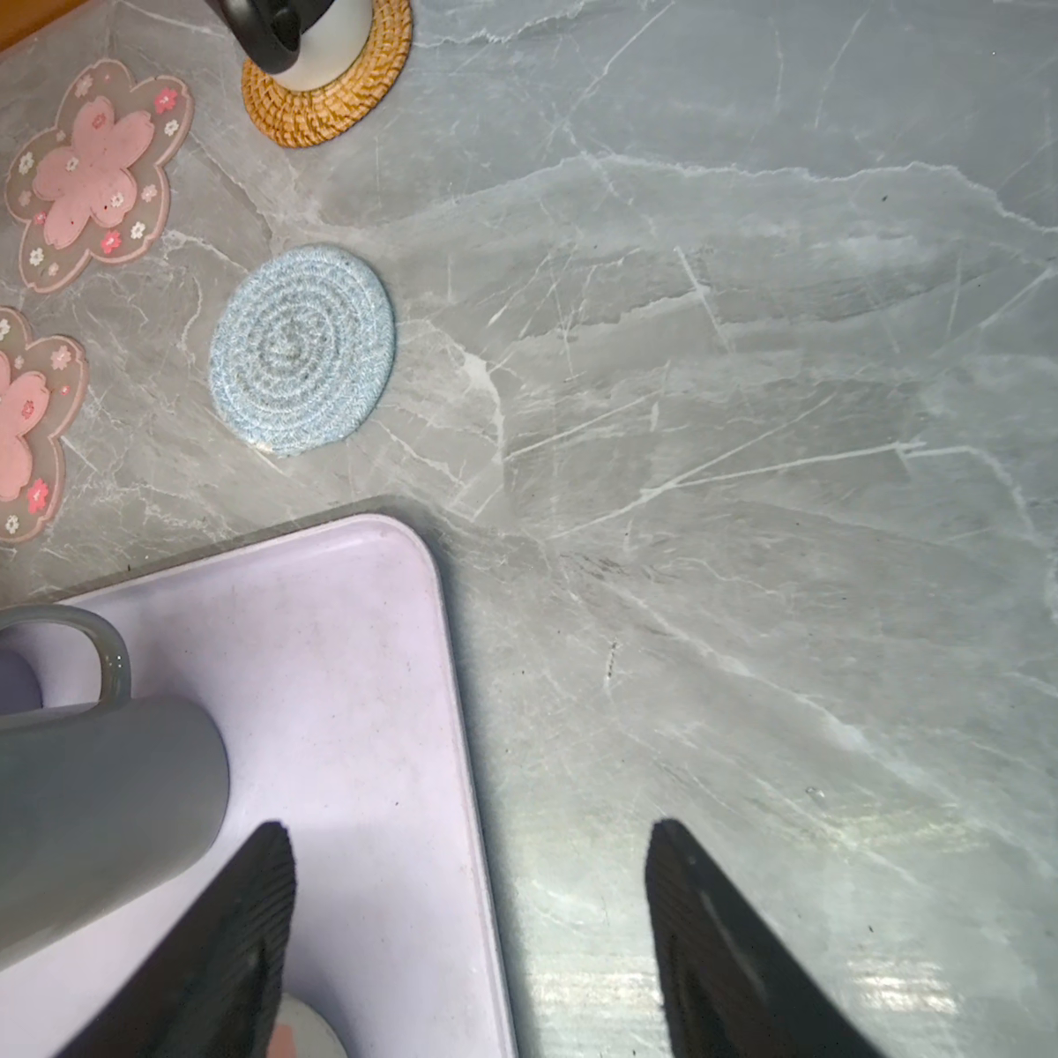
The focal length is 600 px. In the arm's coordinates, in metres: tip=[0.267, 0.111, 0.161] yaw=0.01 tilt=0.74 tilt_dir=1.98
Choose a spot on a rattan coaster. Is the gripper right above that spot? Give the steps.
Rattan coaster: pixel (303, 119)
Where the gripper would land: (591, 725)
Error right in the image ≈ -0.141 m
Error up in the image ≈ 0.296 m
Image right, in the arm's axes = (cos(yaw), sin(yaw)) = (cos(0.01), sin(0.01)) = (1.000, 0.010)
Image up, in the arm's axes = (-sin(yaw), cos(yaw)) = (-0.010, 1.000)
Move = error right × image right + error up × image up = -0.141 × (1.000, 0.010) + 0.296 × (-0.010, 1.000) = (-0.144, 0.295) m
Target = tip + move = (0.267, 0.111) + (-0.144, 0.295) = (0.123, 0.406) m
Distance to move = √((-0.144)² + 0.295²) = 0.328 m
Lined up (within 0.02 m)? 0.328 ≥ 0.02, so no
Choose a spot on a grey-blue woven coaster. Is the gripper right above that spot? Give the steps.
Grey-blue woven coaster: pixel (303, 339)
Where the gripper would land: (591, 725)
Error right in the image ≈ -0.134 m
Error up in the image ≈ 0.172 m
Image right, in the arm's axes = (cos(yaw), sin(yaw)) = (cos(0.01), sin(0.01)) = (1.000, 0.010)
Image up, in the arm's axes = (-sin(yaw), cos(yaw)) = (-0.010, 1.000)
Move = error right × image right + error up × image up = -0.134 × (1.000, 0.010) + 0.172 × (-0.010, 1.000) = (-0.136, 0.171) m
Target = tip + move = (0.267, 0.111) + (-0.136, 0.171) = (0.131, 0.282) m
Distance to move = √((-0.136)² + 0.171²) = 0.218 m
Lined up (within 0.02 m)? 0.218 ≥ 0.02, so no
